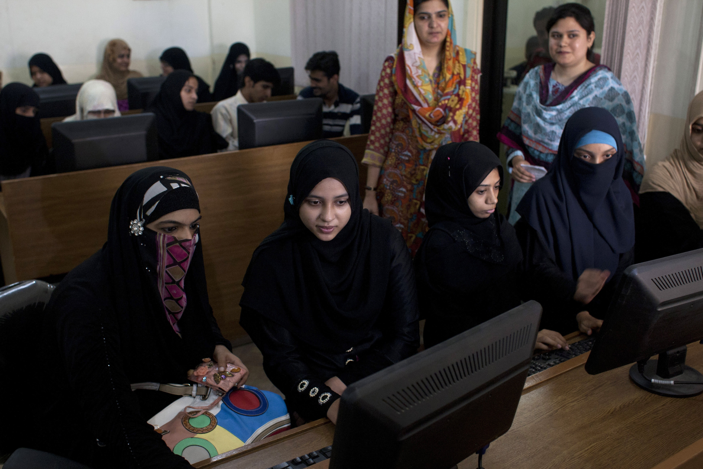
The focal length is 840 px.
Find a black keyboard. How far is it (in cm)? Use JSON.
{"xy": [559, 356], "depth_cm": 207.7}
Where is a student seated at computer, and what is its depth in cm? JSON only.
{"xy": [328, 287], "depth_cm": 211.0}
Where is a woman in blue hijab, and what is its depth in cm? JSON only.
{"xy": [578, 223], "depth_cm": 249.9}
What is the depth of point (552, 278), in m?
2.411
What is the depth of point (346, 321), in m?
2.121
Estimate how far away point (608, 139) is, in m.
2.459
